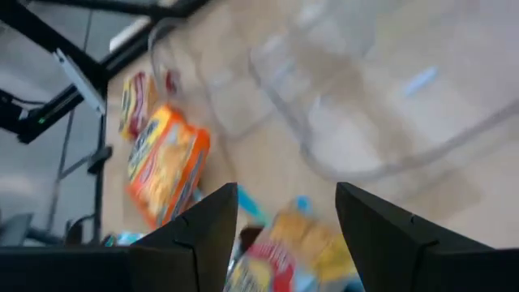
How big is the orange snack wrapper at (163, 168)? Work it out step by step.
Real size ≈ 12.9 cm
Edge pixels: (142, 214), (185, 121)
Apparent size = √((185 − 142)² + (214 − 121)²) = 102 px
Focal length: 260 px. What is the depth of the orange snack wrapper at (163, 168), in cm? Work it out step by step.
Depth = focal length × real size / apparent size = 260 × 12.9 / 102 = 32.9 cm
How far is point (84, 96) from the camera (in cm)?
54.3
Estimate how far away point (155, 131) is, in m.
0.342
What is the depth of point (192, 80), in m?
0.453
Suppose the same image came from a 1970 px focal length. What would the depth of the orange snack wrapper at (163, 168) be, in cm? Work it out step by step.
Depth = focal length × real size / apparent size = 1970 × 12.9 / 102 = 249.1 cm
